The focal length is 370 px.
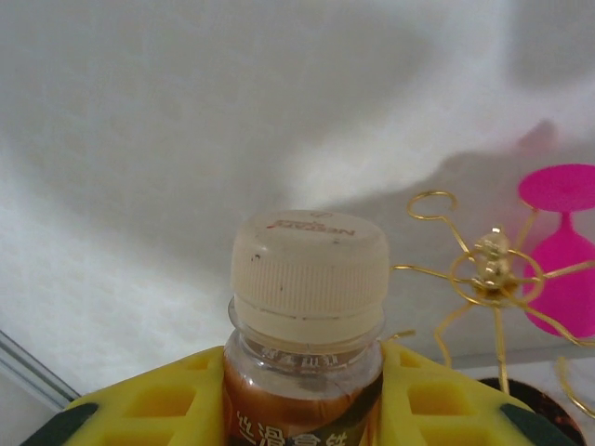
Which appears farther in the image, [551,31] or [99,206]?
[99,206]

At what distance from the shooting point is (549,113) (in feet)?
1.114

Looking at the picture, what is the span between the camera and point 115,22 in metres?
0.329

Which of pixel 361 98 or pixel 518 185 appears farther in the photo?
pixel 518 185

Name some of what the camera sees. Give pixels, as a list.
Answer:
- pink wine glass (562, 251)
- gold wire stand (488, 265)

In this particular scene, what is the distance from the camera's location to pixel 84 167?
0.429 metres

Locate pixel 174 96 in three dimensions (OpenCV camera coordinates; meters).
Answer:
(-0.123, -0.130, 0.363)

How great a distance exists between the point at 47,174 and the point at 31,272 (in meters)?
0.210

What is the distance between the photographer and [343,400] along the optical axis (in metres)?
0.068

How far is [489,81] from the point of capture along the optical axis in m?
0.327

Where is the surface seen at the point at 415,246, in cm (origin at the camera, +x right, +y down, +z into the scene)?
(14.4, 2.5, 44.7)

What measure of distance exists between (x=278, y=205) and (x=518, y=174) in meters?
0.259

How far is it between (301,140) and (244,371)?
12.93 inches

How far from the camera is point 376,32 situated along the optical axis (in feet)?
1.022

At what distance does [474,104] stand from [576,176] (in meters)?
0.114

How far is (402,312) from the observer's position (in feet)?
1.715

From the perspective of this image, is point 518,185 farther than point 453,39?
Yes

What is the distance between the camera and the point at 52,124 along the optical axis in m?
0.398
